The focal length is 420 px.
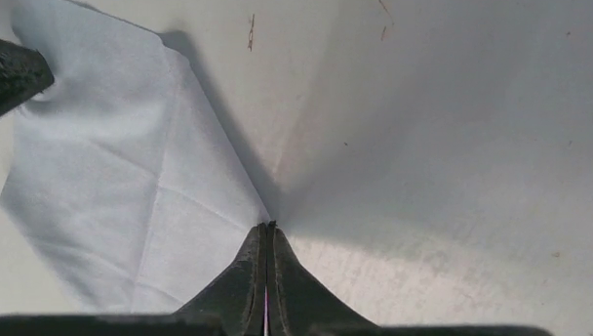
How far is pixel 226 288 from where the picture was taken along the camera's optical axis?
0.288 ft

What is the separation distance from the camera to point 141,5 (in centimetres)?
13.9

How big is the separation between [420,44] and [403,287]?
3.23 inches

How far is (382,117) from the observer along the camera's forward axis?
0.429ft

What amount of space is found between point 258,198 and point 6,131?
0.119 metres

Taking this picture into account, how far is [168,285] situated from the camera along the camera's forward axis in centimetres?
18.1

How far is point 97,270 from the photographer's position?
19.0 cm

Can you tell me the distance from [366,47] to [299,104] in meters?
0.026

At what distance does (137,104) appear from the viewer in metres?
0.151

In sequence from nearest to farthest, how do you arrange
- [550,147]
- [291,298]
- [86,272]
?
[291,298] → [550,147] → [86,272]

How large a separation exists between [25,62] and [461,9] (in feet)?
0.465

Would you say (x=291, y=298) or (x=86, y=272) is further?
(x=86, y=272)

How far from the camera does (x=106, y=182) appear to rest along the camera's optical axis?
17.0cm

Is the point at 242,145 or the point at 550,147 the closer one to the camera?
the point at 550,147

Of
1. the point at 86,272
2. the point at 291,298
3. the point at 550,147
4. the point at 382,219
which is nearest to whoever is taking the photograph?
the point at 291,298

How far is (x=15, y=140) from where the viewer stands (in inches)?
6.94

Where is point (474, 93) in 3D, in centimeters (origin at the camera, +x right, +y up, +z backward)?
(5.0, 2.1, -12.2)

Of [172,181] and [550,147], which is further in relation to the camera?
[172,181]

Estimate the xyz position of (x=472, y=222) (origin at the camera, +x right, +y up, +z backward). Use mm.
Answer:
(55, -17, -135)

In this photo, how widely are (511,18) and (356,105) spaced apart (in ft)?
0.150

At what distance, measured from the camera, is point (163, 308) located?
0.187m

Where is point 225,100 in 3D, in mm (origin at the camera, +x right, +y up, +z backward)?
(-24, 23, -143)

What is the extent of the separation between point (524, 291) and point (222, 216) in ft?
0.347
